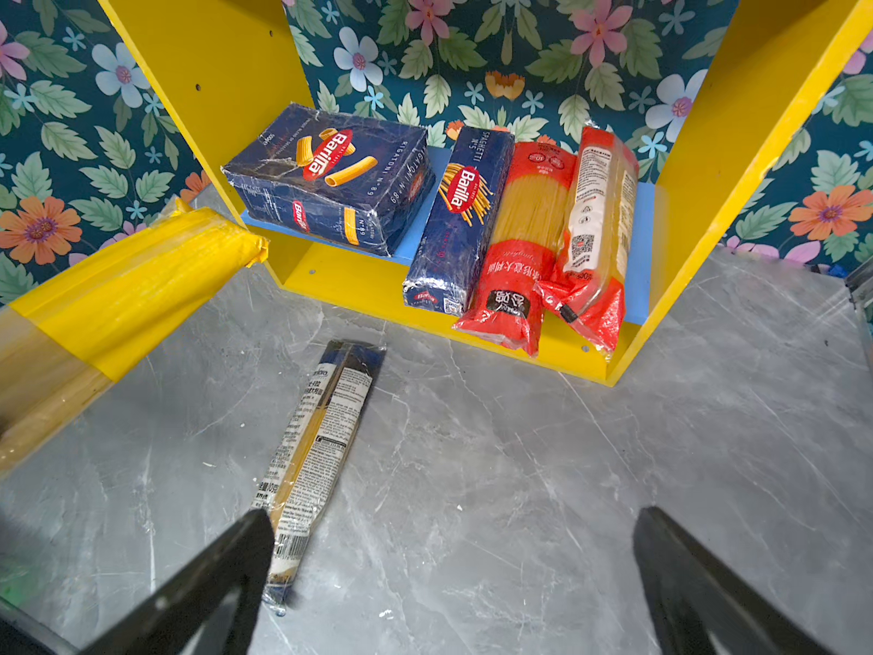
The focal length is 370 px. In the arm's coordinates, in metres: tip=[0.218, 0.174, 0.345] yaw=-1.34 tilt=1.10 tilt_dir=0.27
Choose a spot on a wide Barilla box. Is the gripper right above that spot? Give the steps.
Wide Barilla box: pixel (330, 176)
Where the gripper would land: (471, 581)
Error right in the image ~ -0.136 m
Error up in the image ~ 0.335 m
Image right, in the arm's axes = (cos(yaw), sin(yaw)) = (cos(-1.34), sin(-1.34)) = (0.229, -0.973)
Image up, in the arm's axes = (-sin(yaw), cos(yaw)) = (0.973, 0.229)
Move = error right * image right + error up * image up = -0.136 * (0.229, -0.973) + 0.335 * (0.973, 0.229) = (0.295, 0.209) m
New position = tip + move = (0.218, 0.174) + (0.295, 0.209) = (0.513, 0.383) m
Length of the move = sqrt(0.295**2 + 0.209**2) = 0.362 m
Lined up (within 0.02 m)? 0.362 >= 0.02, so no
